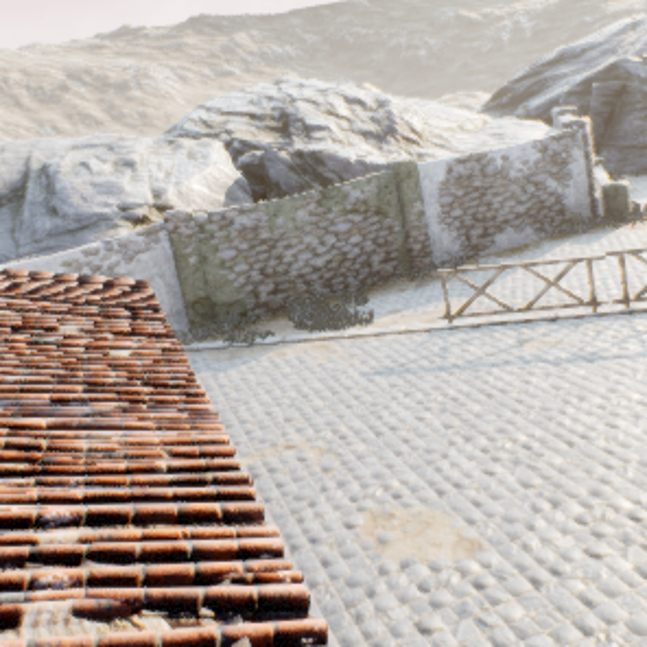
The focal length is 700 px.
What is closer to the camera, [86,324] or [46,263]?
[86,324]

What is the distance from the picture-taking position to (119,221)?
58.6ft

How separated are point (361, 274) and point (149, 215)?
235 inches

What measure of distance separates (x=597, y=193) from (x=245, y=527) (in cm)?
2058

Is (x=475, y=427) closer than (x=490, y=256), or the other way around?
(x=475, y=427)

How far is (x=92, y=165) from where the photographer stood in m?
19.9

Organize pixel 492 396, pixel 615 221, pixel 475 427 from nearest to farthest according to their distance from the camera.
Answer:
1. pixel 475 427
2. pixel 492 396
3. pixel 615 221

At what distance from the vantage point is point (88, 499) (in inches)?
142

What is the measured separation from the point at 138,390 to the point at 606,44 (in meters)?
37.3

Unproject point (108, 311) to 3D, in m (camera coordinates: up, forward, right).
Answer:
(0.18, 7.80, -2.41)

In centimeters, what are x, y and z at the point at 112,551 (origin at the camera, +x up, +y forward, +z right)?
(-96, 316, -92)

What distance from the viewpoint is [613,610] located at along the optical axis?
6.97 metres

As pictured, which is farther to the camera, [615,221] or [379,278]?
[615,221]

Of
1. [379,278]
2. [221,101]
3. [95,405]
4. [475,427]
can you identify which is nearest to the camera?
[95,405]

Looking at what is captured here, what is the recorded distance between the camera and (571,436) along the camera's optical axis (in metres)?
10.0

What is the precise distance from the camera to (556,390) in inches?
450

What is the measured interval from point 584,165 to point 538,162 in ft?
5.31

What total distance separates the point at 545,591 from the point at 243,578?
5133mm

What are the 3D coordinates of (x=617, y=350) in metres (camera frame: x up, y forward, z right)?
(-0.39, 12.40, 5.10)

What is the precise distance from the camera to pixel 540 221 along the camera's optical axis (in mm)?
20782

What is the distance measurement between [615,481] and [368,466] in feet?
10.6

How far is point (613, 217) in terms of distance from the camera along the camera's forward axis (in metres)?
21.0

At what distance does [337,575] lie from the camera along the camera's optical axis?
8.19 meters
